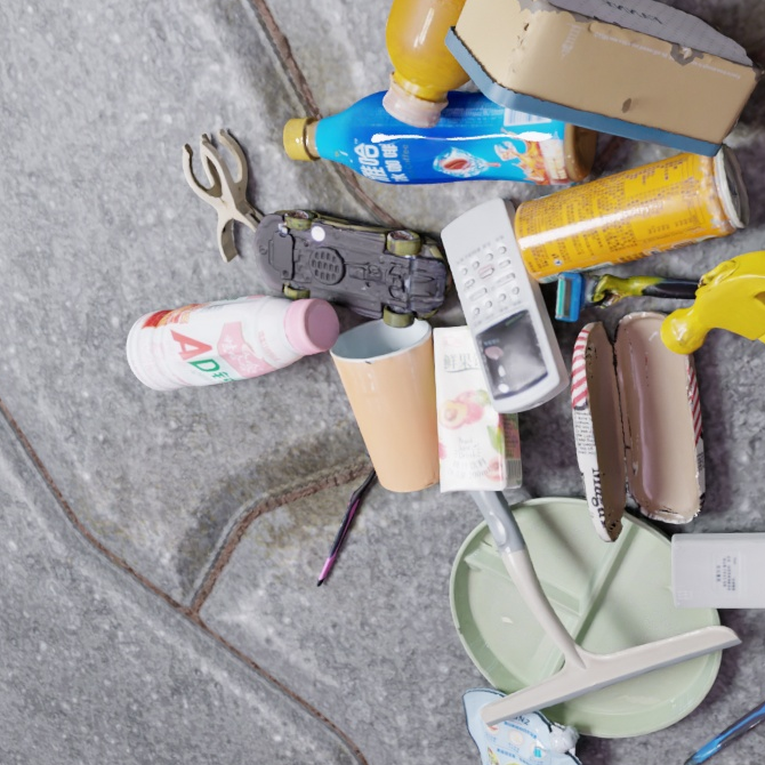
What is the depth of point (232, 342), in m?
0.790
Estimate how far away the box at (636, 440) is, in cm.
73.9
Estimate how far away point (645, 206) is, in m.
0.661
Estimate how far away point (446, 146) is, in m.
0.680
